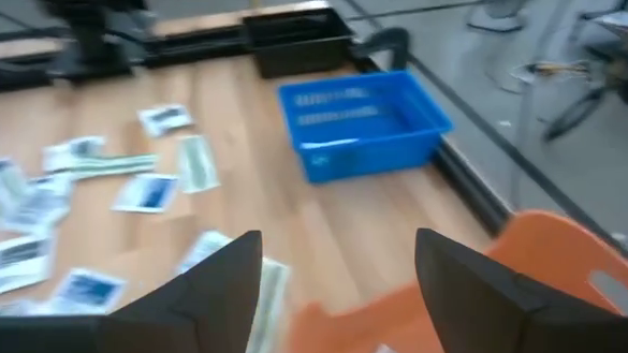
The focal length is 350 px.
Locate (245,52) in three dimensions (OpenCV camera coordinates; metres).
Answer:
(-0.109, -0.198, 0.553)

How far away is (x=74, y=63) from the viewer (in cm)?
49.1

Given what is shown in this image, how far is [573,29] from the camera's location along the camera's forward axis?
2.54m

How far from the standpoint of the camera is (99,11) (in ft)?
1.54

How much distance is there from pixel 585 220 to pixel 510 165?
0.36 metres

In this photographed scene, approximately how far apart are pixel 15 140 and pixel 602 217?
1.79 m

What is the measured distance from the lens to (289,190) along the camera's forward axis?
1.153 ft

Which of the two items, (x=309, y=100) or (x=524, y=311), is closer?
(x=524, y=311)

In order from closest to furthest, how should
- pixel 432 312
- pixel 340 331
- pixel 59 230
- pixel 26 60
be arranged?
pixel 432 312, pixel 340 331, pixel 59 230, pixel 26 60

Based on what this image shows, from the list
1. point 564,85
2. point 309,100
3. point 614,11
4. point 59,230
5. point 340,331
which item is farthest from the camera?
point 614,11

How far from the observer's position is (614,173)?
5.056ft

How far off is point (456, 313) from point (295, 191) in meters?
0.27

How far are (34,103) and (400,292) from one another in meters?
0.53

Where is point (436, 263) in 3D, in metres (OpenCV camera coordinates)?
(0.032, 0.023, 0.091)

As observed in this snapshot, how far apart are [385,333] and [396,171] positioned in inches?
6.88

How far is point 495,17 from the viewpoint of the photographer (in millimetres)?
2615

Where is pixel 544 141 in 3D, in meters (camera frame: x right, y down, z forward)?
(1.128, -0.173, 1.707)

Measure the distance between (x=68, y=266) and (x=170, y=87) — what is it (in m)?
0.28

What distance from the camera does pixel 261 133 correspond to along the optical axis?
41.5cm

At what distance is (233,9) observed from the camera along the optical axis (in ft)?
9.28

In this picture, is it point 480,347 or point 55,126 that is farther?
point 55,126

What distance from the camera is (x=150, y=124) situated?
42.6 cm
